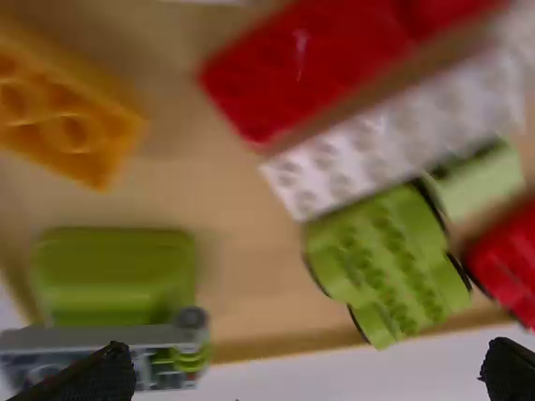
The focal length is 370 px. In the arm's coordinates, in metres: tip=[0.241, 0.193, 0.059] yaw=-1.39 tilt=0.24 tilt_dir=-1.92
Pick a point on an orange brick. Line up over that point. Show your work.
Orange brick: pixel (65, 107)
Spot straight below the gripper: (268, 202)
Offset right in the image ≈ -0.062 m
Offset up in the image ≈ 0.052 m
Image right, in the arm's axes = (cos(yaw), sin(yaw)) = (cos(-1.39), sin(-1.39)) = (0.180, -0.984)
Image up, in the arm's axes = (-sin(yaw), cos(yaw)) = (0.984, 0.180)
Move = offset right × image right + offset up × image up = -0.062 × (0.180, -0.984) + 0.052 × (0.984, 0.180) = (0.040, 0.070) m
New position = tip + move = (0.241, 0.193) + (0.040, 0.070) = (0.281, 0.263) m
Distance to move = √(0.040² + 0.070²) = 0.081 m
Already lined up (within 0.02 m)? 0.081 ≥ 0.02, so no
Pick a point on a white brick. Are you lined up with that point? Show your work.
White brick: pixel (376, 141)
Spot straight below the gripper: (268, 202)
Offset right in the image ≈ 0.041 m
Offset up in the image ≈ 0.033 m
Image right, in the arm's axes = (cos(yaw), sin(yaw)) = (cos(-1.39), sin(-1.39)) = (0.180, -0.984)
Image up, in the arm's axes = (-sin(yaw), cos(yaw)) = (0.984, 0.180)
Move = offset right × image right + offset up × image up = 0.041 × (0.180, -0.984) + 0.033 × (0.984, 0.180) = (0.040, -0.034) m
New position = tip + move = (0.241, 0.193) + (0.040, -0.034) = (0.281, 0.159) m
Distance to move = √(0.040² + (-0.034)²) = 0.052 m
Lined up (within 0.02 m)? 0.052 ≥ 0.02, so no
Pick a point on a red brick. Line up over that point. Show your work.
Red brick: pixel (309, 61)
Spot straight below the gripper: (268, 202)
Offset right in the image ≈ 0.015 m
Offset up in the image ≈ 0.061 m
Image right, in the arm's axes = (cos(yaw), sin(yaw)) = (cos(-1.39), sin(-1.39)) = (0.180, -0.984)
Image up, in the arm's axes = (-sin(yaw), cos(yaw)) = (0.984, 0.180)
Move = offset right × image right + offset up × image up = 0.015 × (0.180, -0.984) + 0.061 × (0.984, 0.180) = (0.063, -0.004) m
New position = tip + move = (0.241, 0.193) + (0.063, -0.004) = (0.304, 0.189) m
Distance to move = √(0.063² + (-0.004)²) = 0.063 m
Already lined up (within 0.02 m)? 0.063 ≥ 0.02, so no
